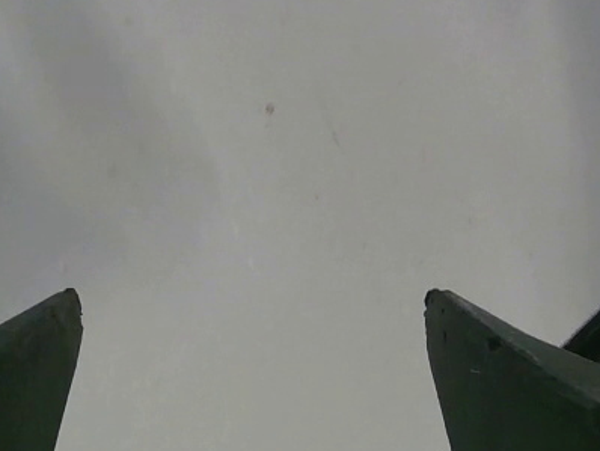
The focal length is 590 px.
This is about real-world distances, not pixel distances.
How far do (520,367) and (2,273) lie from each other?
173 mm

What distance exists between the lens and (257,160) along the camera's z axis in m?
0.248

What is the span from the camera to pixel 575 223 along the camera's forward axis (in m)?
0.396

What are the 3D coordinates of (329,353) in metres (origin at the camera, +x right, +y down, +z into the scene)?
(0.014, 0.064, 0.295)

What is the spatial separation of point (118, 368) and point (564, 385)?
185 mm

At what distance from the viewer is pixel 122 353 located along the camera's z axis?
0.757 ft

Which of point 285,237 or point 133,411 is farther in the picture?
point 285,237

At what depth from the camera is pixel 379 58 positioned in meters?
0.274

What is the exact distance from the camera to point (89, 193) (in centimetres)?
21.1

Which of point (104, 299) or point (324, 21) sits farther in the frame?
point (324, 21)

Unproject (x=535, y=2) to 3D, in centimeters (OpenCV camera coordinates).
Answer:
(12.7, -12.0, 32.8)

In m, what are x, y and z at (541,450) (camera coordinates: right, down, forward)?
(0.036, 0.034, 0.090)

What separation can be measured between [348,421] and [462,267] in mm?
106

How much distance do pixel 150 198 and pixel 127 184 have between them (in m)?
0.011

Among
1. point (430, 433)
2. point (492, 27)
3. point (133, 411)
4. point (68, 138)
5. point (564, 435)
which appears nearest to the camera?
point (564, 435)

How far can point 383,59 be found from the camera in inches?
10.86

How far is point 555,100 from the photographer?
1.167ft

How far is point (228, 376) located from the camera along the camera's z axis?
26.2 cm

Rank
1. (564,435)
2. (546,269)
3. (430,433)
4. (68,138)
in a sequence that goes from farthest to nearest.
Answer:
(546,269) > (430,433) > (68,138) > (564,435)

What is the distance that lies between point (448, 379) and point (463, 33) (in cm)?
21.9

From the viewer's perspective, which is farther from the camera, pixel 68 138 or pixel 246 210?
pixel 246 210

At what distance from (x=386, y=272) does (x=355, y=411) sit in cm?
7.7

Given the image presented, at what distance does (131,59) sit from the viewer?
210 millimetres
